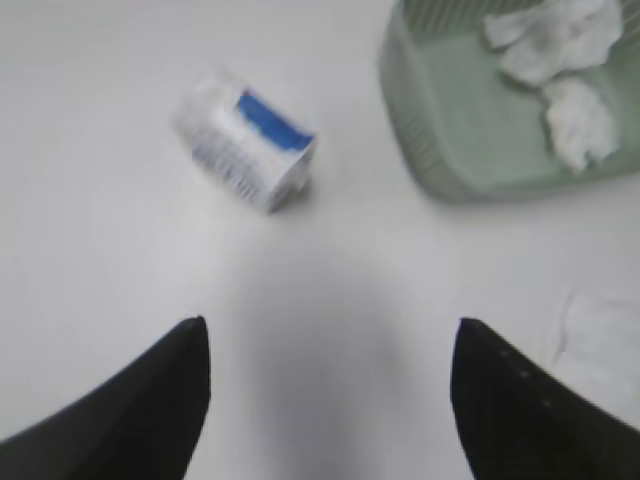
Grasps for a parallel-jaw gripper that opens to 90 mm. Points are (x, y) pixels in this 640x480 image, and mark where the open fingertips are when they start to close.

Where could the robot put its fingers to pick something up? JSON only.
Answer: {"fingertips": [[211, 191], [276, 103]]}

